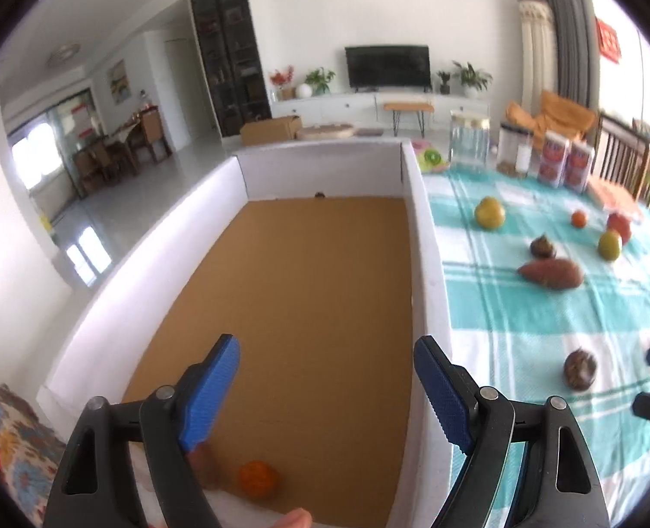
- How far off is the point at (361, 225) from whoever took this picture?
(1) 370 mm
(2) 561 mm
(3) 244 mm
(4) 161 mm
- (1)
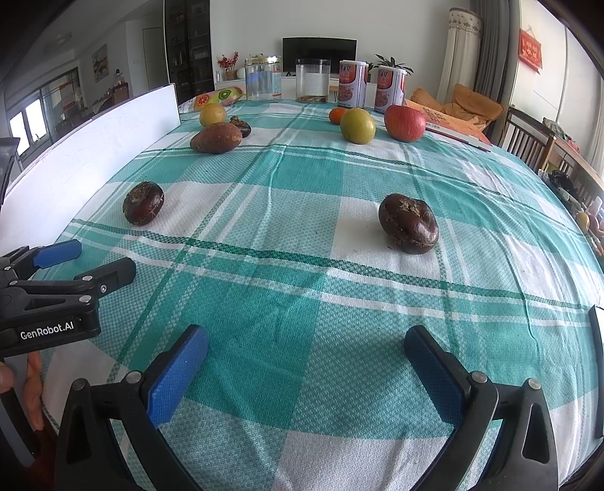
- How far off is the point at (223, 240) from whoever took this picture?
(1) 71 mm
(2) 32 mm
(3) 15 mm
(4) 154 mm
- (4)
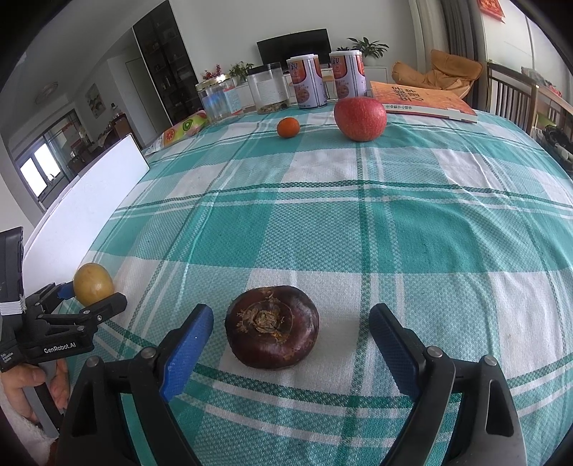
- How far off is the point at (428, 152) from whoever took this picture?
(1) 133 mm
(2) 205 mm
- (2)
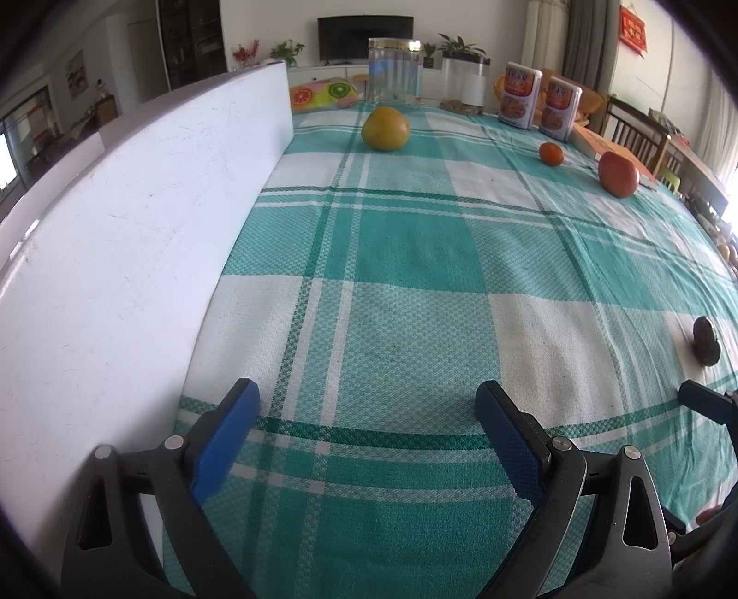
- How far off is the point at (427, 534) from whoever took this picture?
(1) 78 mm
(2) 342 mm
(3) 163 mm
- (1)
